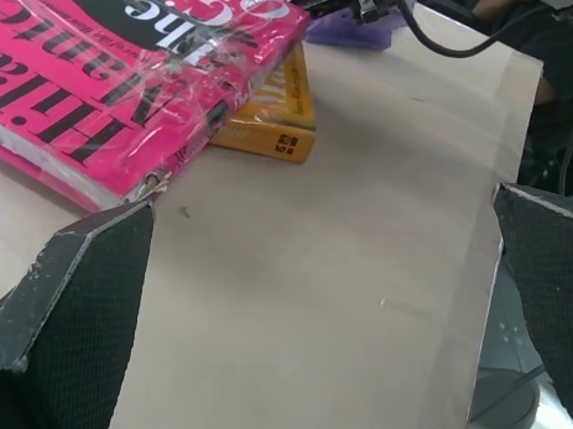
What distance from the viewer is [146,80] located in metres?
0.249

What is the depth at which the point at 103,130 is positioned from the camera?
0.719 ft

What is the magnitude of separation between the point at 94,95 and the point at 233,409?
6.17 inches

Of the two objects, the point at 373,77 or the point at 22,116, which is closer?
the point at 22,116

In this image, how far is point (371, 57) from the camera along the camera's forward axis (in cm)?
45.9

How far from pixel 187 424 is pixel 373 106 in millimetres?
286

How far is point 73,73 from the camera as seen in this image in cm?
23.6

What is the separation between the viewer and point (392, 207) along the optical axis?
31.1cm

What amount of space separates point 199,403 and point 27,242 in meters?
0.102

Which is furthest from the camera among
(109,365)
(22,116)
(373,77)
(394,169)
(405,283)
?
(373,77)

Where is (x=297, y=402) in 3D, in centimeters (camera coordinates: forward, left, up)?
(20.3, -0.4, -7.7)

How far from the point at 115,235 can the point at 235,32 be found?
0.808 ft

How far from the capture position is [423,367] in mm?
235

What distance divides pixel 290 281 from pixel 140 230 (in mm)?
158

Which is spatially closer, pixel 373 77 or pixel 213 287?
pixel 213 287

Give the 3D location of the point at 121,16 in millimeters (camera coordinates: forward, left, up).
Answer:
(275, 96, 115)

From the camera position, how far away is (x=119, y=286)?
3.21 inches

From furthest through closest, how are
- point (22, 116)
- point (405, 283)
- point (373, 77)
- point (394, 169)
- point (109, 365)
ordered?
1. point (373, 77)
2. point (394, 169)
3. point (405, 283)
4. point (22, 116)
5. point (109, 365)

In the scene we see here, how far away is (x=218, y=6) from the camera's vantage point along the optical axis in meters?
0.309

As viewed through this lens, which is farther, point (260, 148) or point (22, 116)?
point (260, 148)

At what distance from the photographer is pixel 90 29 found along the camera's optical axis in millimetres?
260

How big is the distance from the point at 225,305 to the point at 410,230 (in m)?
0.132

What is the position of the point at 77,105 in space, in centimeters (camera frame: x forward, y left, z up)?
(22.4, 9.8, 5.1)
